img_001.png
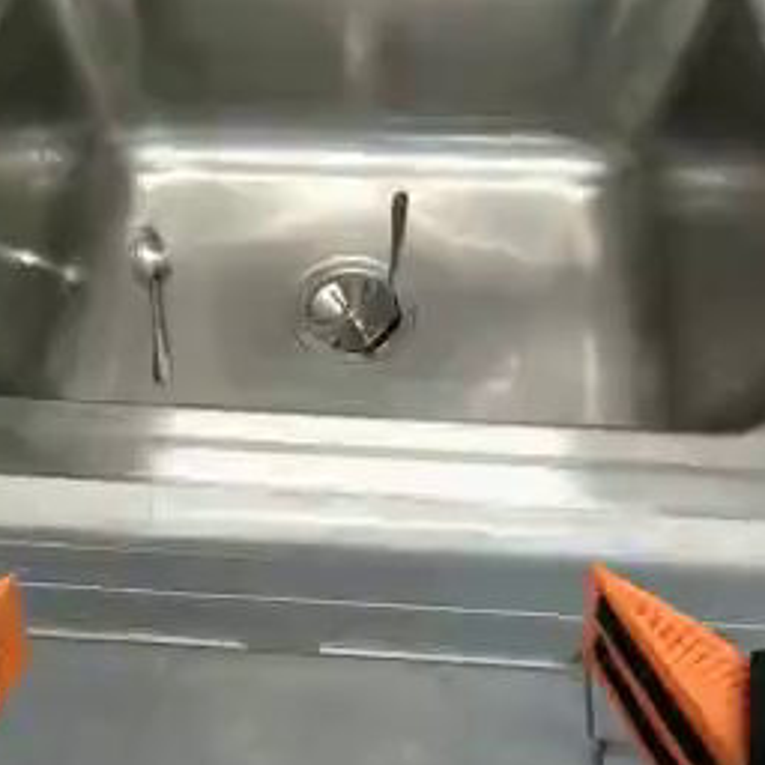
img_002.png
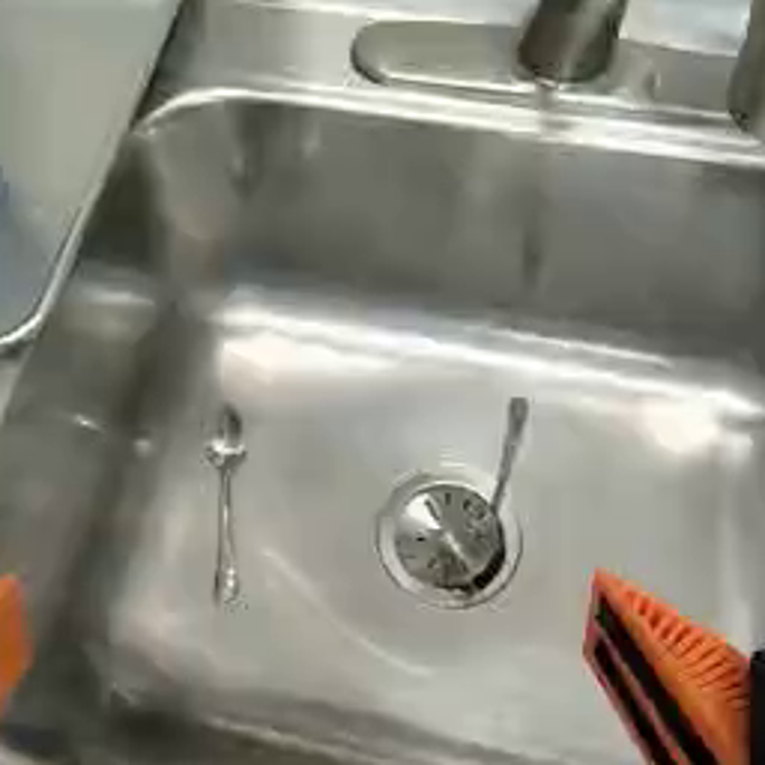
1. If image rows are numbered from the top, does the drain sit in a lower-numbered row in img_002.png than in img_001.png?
No.
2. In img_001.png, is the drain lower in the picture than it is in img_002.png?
No.
